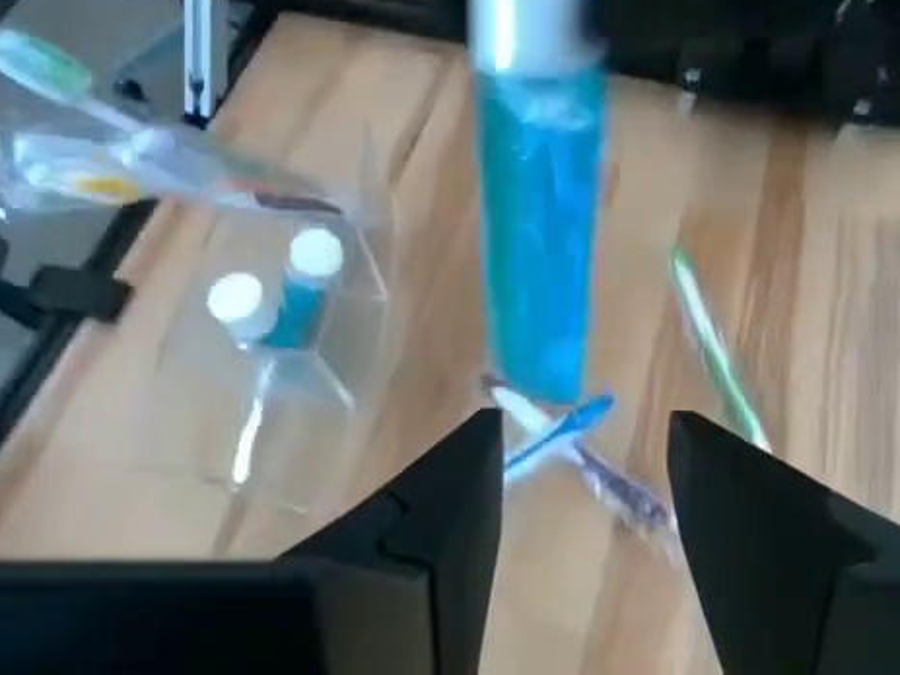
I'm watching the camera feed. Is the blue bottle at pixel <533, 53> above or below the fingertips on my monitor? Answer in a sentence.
The blue bottle at pixel <533, 53> appears above the fingertips in the shot.

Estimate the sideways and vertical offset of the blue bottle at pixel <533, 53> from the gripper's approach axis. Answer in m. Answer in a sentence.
It's 0.009 meters to the left and 0.061 meters up in the gripper's frame.

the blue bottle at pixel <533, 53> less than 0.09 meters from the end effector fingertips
Yes.

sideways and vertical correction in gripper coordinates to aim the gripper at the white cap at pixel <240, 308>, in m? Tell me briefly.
Move 0.129 meters to the left and 0.028 meters down.

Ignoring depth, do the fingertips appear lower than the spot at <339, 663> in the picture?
No.

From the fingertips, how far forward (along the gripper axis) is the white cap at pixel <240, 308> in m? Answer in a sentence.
In the gripper's forward direction, the gap from the tips to the white cap at pixel <240, 308> measures 0.150 meters.

